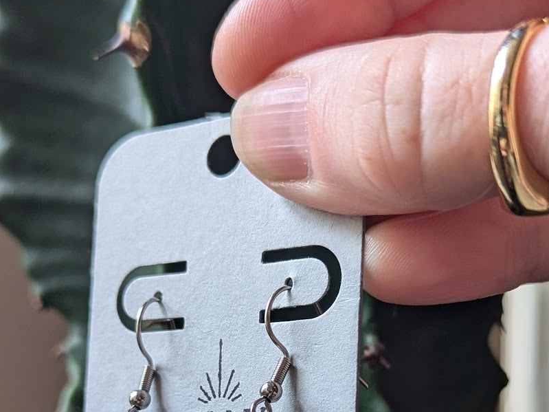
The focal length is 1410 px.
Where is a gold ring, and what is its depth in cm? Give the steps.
Position in the image: (506, 134)
Edges: (512, 29), (527, 213)
Apparent size = sqrt((527 - 512)^2 + (213 - 29)^2) = 185 px
True size ≈ 1.9 cm
Depth = focal length * true size / apparent size = 1410 * 1.9 / 185 = 14.5 cm
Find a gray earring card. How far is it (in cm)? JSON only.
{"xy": [218, 350], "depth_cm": 17.1}
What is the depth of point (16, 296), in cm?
20.7
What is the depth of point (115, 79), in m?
0.19
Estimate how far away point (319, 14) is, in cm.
16.8
